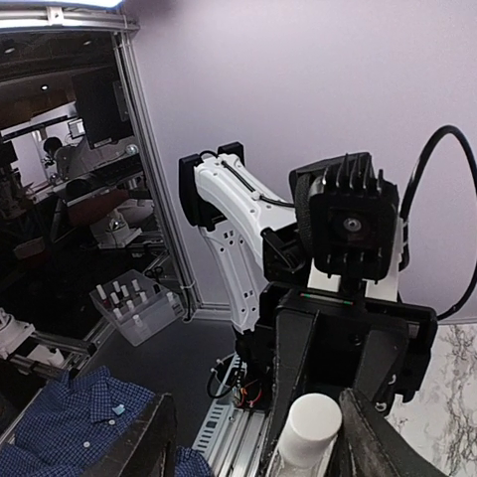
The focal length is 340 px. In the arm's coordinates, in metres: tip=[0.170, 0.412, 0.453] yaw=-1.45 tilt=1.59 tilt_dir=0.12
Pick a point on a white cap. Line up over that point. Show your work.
White cap: at (314, 421)
Where the gripper would land: (270, 458)
Error right in the picture ≈ 0.016 m
Error up in the picture ≈ -0.006 m, ignoring height (the point only appears above the landing spot because of the viewpoint)
Picture right, in the arm's axes = (cos(yaw), sin(yaw)) = (cos(-1.45), sin(-1.45)) = (0.121, -0.993)
Picture up, in the arm's axes = (-sin(yaw), cos(yaw)) = (0.993, 0.121)
Move = error right * picture right + error up * picture up = 0.016 * (0.121, -0.993) + (-0.006) * (0.993, 0.121) = (-0.004, -0.017) m
Target = tip + move = (0.170, 0.412) + (-0.004, -0.017) = (0.166, 0.395) m
Length of the move = sqrt((-0.004)^2 + (-0.017)^2) = 0.017 m
Already lined up (within 0.02 m)? 0.017 < 0.02, so yes
